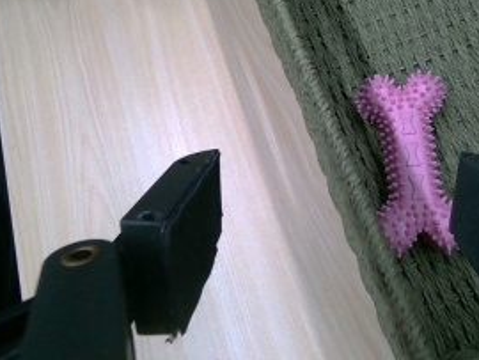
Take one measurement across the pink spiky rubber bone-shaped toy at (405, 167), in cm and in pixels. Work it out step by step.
Physical size ≈ 10.0 cm
Edge pixels: (400, 87), (411, 246)
Size in pixels = sqrt((411 - 400)^2 + (246 - 87)^2) = 159 px
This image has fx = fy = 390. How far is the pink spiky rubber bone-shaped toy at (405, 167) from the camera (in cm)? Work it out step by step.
Distance from the camera = focal length * physical size / size in pixels = 390 * 10.0 / 159 = 24.5 cm
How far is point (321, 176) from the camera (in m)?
0.274
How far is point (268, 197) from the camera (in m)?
0.274
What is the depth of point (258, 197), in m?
0.275
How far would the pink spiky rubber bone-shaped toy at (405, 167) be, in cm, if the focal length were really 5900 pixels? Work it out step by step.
Distance from the camera = focal length * physical size / size in pixels = 5900 * 10.0 / 159 = 371.1 cm
